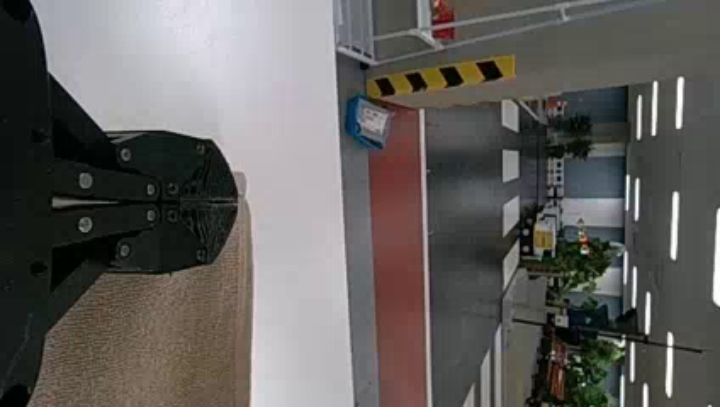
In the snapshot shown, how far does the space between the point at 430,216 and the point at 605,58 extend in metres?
1.866

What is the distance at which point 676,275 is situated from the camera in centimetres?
655.3

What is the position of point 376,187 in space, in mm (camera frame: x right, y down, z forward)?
(101, -92, 2320)

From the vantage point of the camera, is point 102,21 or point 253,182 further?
point 253,182

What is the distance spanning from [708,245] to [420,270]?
4906 mm

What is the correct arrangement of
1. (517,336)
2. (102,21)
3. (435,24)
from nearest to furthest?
(102,21), (435,24), (517,336)

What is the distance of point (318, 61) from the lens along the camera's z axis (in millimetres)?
420

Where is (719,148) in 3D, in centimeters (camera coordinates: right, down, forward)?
(474.6, -71.1, 482.3)

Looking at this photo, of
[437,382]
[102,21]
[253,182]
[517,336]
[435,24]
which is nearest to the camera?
[102,21]

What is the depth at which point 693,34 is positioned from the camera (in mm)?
1367

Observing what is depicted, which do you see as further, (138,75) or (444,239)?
(444,239)

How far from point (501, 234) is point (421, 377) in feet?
12.111

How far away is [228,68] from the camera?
1.058 feet

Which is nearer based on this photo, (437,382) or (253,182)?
(253,182)

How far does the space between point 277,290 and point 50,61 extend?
0.254 m

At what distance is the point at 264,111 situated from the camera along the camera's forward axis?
0.356 metres

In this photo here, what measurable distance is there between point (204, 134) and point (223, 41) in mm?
85

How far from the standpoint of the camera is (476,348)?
463.5 centimetres

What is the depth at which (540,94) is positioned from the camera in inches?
87.99

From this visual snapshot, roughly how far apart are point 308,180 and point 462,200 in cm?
384.8

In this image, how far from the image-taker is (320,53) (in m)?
0.423

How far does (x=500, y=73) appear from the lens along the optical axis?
5.746 feet

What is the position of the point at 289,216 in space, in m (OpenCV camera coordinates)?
(-0.074, 0.015, 0.386)
